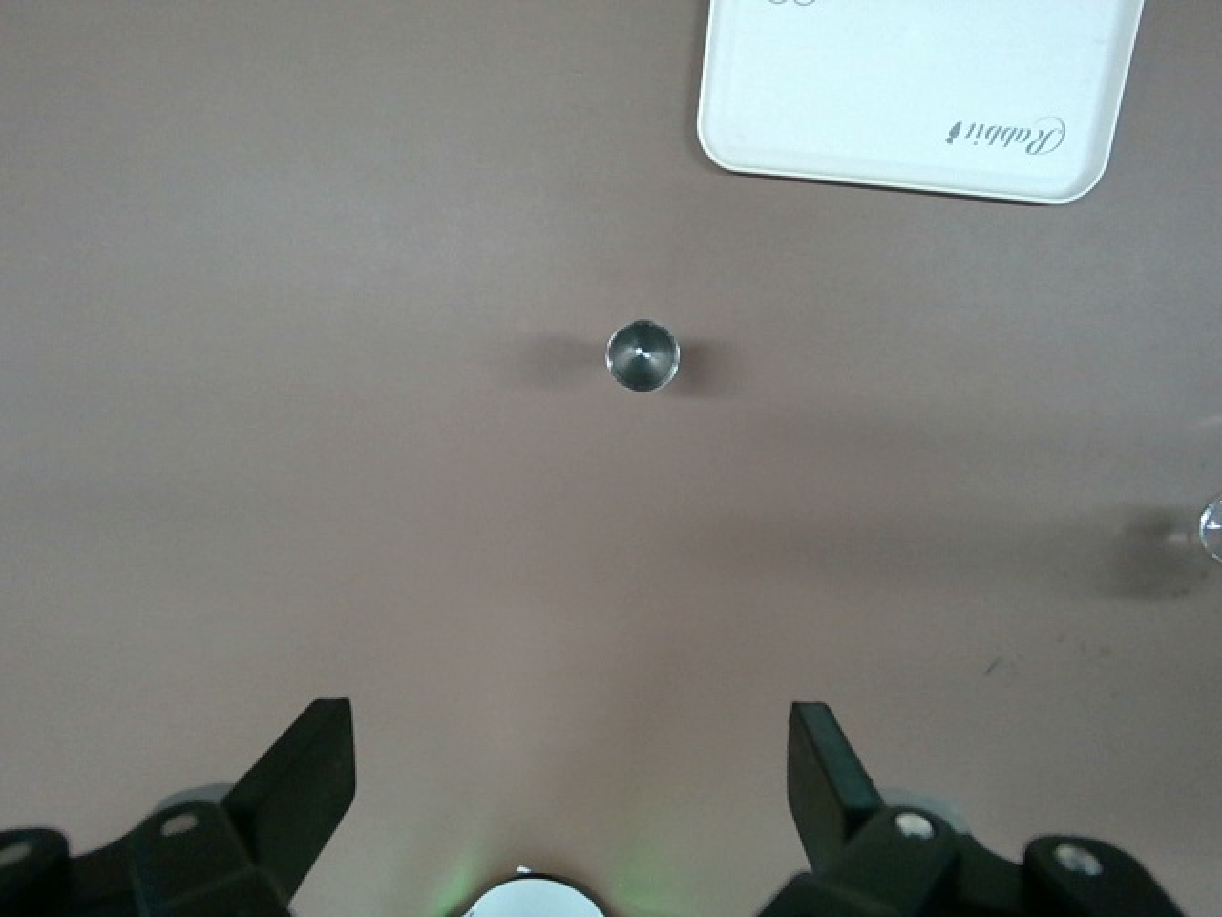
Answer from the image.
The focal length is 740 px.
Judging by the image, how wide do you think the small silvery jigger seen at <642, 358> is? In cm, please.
5.9 centimeters.
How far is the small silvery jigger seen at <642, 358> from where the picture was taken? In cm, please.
57.5 centimeters.
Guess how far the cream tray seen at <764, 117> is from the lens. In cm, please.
55.6 centimeters.
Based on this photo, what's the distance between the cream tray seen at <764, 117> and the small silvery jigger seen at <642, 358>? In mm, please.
203 millimeters.
